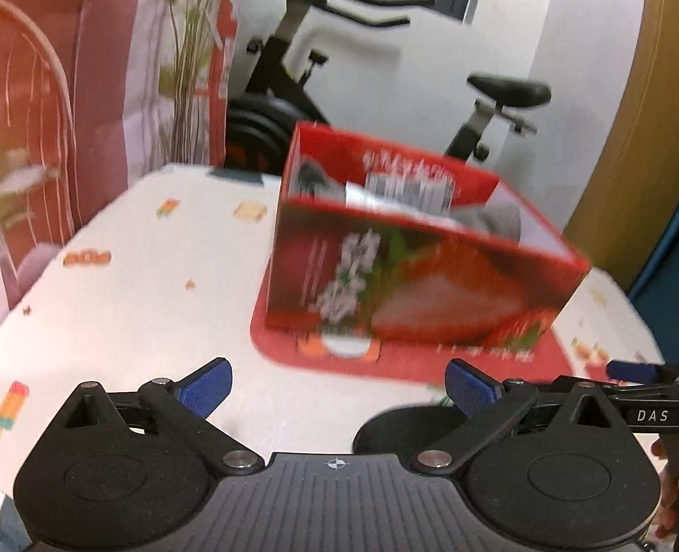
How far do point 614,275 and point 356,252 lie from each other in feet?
2.805

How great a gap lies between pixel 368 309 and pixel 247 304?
0.379 feet

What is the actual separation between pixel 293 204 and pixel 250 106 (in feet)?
2.457

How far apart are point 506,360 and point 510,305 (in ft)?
0.258

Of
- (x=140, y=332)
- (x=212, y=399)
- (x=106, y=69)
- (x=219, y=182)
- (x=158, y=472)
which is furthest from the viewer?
(x=219, y=182)

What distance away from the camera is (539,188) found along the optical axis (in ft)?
2.741

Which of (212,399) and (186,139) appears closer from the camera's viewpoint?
(212,399)

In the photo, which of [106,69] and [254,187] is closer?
[106,69]

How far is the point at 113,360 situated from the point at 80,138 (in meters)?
0.268

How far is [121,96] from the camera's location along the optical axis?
1.068 feet

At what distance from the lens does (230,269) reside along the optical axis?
1.107ft

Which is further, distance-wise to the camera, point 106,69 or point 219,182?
point 219,182

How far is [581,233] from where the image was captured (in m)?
0.628

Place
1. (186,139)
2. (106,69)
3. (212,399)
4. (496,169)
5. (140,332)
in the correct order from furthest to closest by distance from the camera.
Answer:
1. (496,169)
2. (186,139)
3. (106,69)
4. (140,332)
5. (212,399)

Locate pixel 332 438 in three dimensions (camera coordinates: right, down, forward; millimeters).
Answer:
(-5, 119, 221)

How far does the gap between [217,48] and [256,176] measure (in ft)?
1.054

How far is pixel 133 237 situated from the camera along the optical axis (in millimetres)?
338

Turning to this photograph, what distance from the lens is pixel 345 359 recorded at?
0.284 meters

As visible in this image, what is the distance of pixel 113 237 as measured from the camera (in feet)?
1.079

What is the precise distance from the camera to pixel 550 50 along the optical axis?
2.478 feet

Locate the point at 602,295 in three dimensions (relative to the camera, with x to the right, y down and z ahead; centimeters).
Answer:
(54.4, 3.7, 52.3)

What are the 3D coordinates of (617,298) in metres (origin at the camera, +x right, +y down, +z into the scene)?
(0.618, 0.045, 0.538)

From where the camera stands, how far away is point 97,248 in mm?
306
